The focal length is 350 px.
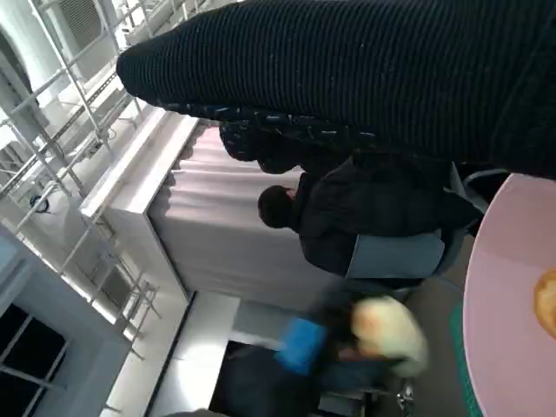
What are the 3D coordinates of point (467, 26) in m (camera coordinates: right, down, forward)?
(0.032, -0.030, 0.058)

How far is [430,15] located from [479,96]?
0.017m

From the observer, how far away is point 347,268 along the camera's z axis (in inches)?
42.76

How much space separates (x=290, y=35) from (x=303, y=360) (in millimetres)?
219

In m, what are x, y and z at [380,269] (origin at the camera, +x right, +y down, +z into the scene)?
(0.325, 0.197, 1.100)

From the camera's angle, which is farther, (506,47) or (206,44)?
(206,44)

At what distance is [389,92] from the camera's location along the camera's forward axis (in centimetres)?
6.6

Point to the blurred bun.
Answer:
(391, 334)

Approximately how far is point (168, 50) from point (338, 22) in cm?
3.9

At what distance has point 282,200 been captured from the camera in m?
1.259

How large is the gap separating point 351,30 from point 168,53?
0.042 metres

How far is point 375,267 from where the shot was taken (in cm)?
109.0

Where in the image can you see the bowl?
(512,296)

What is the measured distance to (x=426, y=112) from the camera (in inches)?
2.57

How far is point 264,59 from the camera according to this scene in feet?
0.238

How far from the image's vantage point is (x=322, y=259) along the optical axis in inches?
44.18

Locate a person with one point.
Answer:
(365, 218)

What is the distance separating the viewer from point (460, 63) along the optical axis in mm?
60
